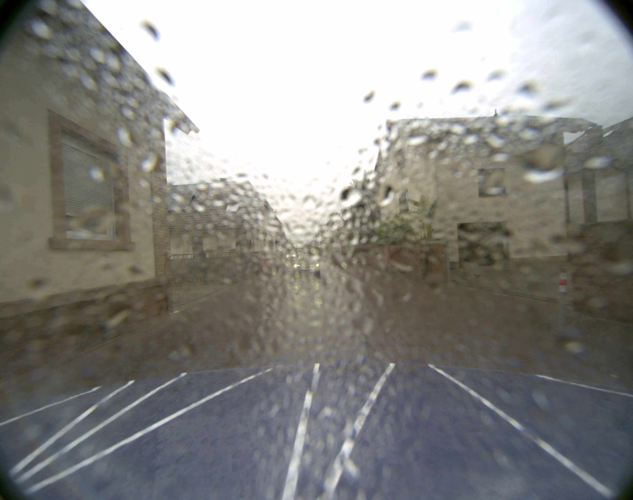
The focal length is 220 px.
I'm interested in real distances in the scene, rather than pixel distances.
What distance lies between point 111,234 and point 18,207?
1.45 m

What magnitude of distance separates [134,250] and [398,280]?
9.71m

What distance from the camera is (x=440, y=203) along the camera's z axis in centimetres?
1037

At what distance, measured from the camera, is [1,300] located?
2.71m

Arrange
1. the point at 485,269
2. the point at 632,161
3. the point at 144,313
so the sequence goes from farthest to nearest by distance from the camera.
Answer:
the point at 632,161
the point at 485,269
the point at 144,313

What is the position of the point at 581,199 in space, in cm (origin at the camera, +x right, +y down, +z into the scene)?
(1837, -370, 1550)

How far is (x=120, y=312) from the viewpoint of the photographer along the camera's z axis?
169 inches

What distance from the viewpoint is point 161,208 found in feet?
18.4

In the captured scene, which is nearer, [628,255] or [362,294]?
[628,255]

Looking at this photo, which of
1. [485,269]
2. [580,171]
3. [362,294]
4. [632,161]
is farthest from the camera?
[580,171]

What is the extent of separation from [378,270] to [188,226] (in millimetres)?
15030

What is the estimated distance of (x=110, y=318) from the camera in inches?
160

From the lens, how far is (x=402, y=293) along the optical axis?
8.04 m

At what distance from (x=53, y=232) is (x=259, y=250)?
14.1 meters

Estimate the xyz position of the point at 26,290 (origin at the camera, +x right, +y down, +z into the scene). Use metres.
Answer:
(-3.86, 0.50, 2.94)

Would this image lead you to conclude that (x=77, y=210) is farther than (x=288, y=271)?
No

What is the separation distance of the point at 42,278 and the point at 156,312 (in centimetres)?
236

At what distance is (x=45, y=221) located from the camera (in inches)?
125

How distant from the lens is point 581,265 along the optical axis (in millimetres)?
4168

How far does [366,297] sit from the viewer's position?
7.60 m

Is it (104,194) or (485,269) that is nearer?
(104,194)

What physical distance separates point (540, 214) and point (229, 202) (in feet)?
66.1

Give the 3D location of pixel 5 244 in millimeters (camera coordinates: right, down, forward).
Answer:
(-3880, -102, 2759)
